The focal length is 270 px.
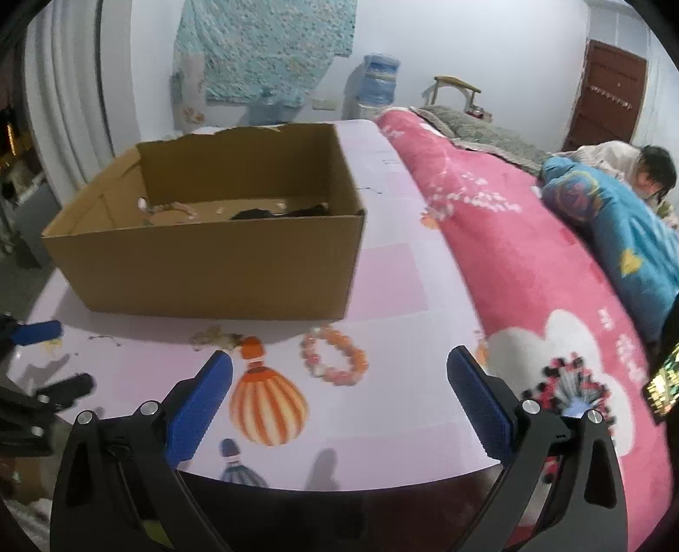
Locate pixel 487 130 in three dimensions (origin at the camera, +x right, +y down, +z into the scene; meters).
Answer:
(0.432, -0.423, 0.606)

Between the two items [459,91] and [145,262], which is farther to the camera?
[459,91]

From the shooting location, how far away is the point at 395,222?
0.330m

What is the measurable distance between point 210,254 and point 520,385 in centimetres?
27.0

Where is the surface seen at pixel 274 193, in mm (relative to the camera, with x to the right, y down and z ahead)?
(-94, -119, 364)

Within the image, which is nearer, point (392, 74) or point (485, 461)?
point (485, 461)

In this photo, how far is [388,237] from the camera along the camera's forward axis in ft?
1.018

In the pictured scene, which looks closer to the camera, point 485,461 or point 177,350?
point 485,461

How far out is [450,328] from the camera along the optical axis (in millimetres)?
222

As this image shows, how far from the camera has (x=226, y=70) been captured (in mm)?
1404

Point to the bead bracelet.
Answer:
[334, 355]

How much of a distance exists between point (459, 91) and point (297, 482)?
244.1 centimetres

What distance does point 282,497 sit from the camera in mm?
133

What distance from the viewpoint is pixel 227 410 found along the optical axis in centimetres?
17.3

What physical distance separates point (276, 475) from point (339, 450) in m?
0.049

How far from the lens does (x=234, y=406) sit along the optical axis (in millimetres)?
176

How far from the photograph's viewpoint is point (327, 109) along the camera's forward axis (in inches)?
69.99

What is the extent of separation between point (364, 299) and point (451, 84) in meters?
2.199
